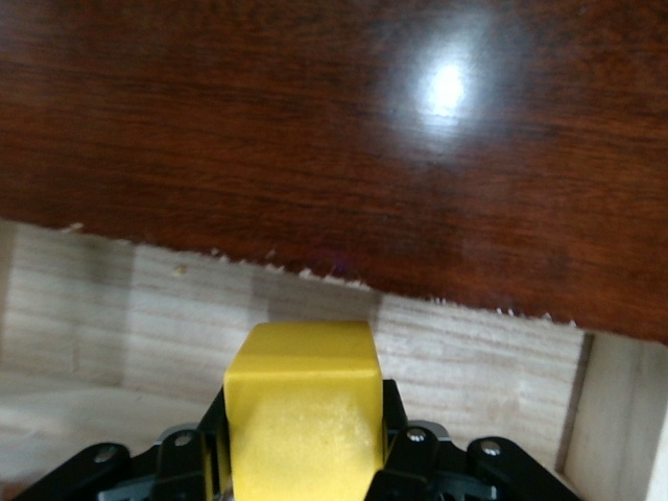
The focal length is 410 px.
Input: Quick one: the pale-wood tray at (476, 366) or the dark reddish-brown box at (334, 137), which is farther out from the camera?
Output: the pale-wood tray
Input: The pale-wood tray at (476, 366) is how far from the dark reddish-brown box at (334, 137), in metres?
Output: 0.145 m
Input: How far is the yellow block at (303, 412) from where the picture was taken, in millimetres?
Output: 126 mm
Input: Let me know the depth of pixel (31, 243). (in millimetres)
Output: 213 mm
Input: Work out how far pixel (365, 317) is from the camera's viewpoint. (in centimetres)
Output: 20.5 cm
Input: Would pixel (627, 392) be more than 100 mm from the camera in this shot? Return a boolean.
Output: true
